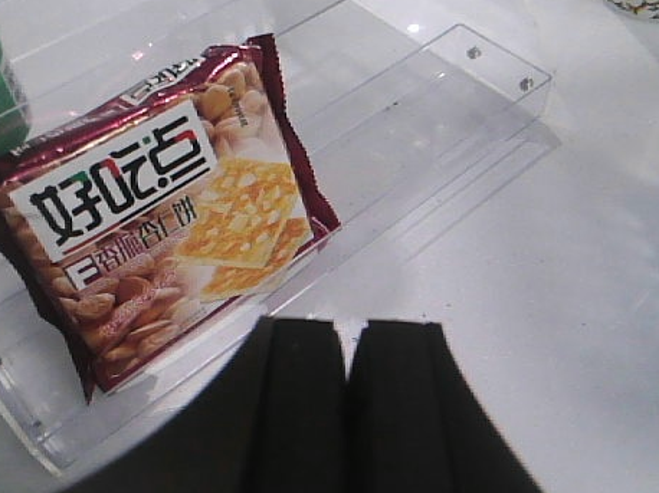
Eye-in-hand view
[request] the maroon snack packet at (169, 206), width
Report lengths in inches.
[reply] 5.4 in
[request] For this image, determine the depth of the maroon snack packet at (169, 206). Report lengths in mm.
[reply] 306 mm
